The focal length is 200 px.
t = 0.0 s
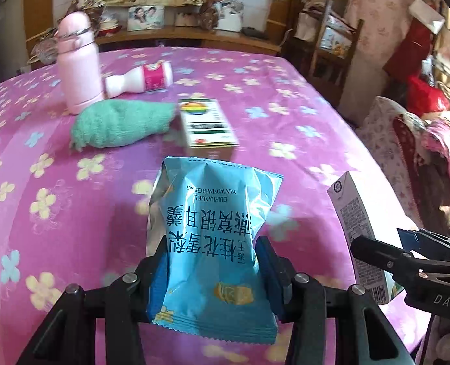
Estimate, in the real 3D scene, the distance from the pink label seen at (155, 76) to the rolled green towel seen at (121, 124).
Approx. 141 millimetres.
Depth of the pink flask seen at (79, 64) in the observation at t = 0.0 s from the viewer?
Approx. 186 millimetres.
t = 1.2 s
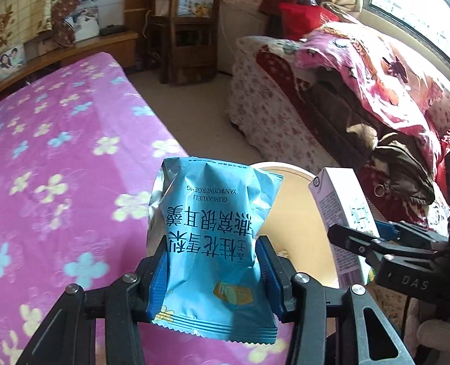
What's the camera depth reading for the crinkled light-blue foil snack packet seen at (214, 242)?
Approx. 102 millimetres.
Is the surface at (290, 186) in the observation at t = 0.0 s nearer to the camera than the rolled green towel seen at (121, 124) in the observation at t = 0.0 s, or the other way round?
The rolled green towel seen at (121, 124) in the observation at t = 0.0 s.
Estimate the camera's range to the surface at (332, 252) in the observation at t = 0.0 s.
Approx. 176 millimetres.
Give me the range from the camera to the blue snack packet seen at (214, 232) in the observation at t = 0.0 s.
Approx. 103 millimetres.
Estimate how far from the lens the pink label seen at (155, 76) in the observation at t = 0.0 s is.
Approx. 277 millimetres.
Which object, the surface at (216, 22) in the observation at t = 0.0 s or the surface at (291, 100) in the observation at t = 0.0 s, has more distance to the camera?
The surface at (216, 22) in the observation at t = 0.0 s.
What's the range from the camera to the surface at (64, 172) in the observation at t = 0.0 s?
Approx. 174 millimetres.
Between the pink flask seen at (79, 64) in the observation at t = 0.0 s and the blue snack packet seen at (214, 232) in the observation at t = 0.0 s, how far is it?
Approx. 287 millimetres.
